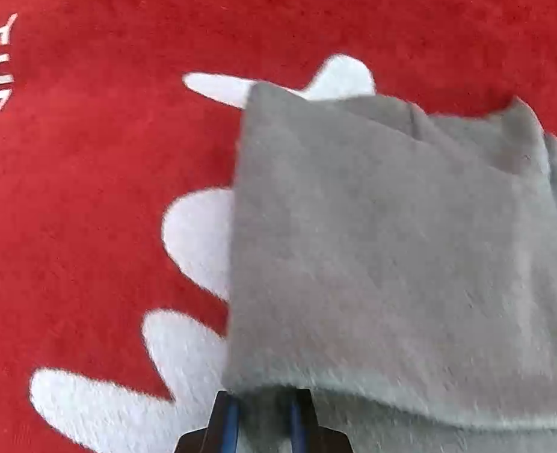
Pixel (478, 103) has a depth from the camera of 0.222 m.
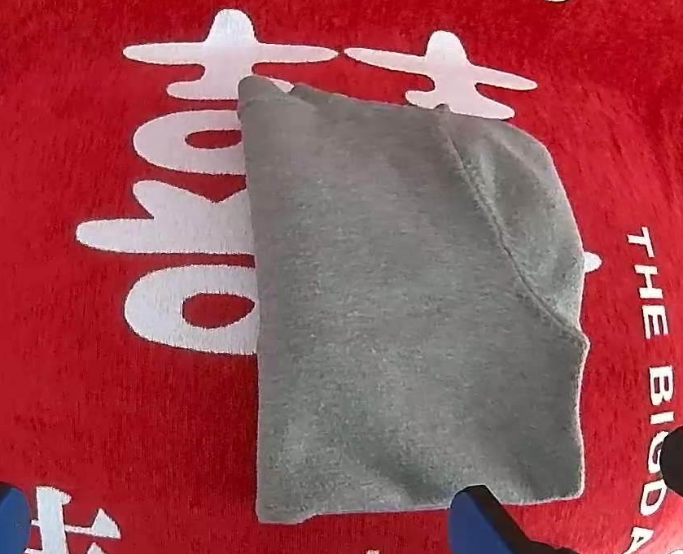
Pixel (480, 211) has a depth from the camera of 0.311 m.
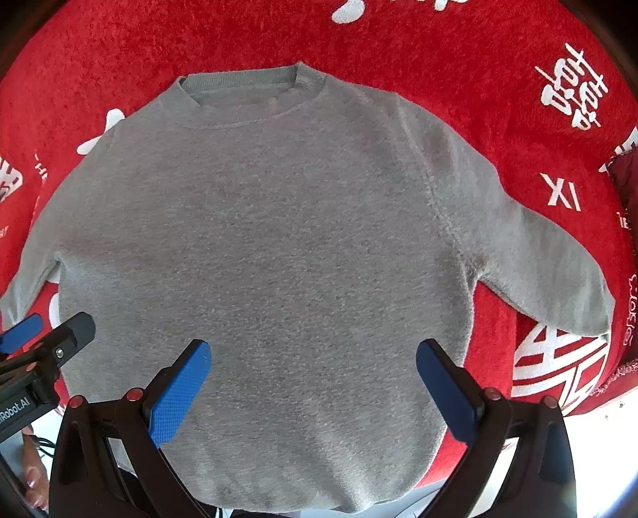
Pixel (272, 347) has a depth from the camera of 0.163 m.
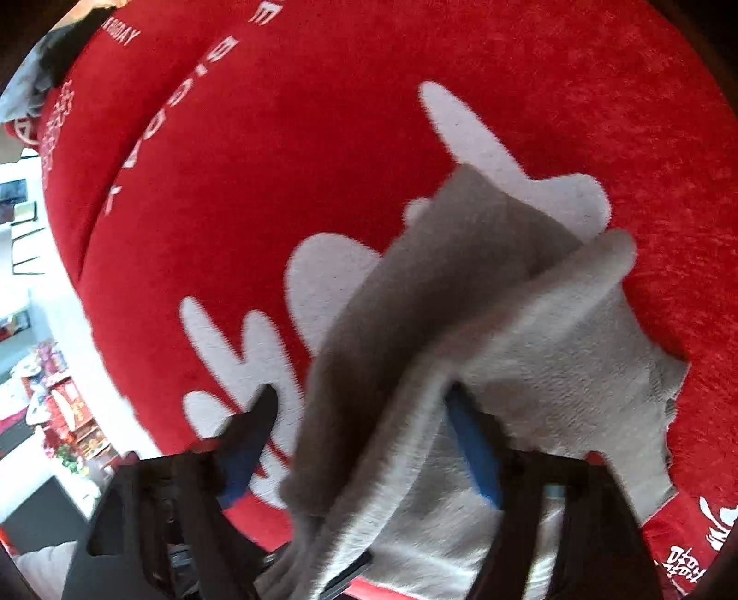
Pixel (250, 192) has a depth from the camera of 0.138 m.
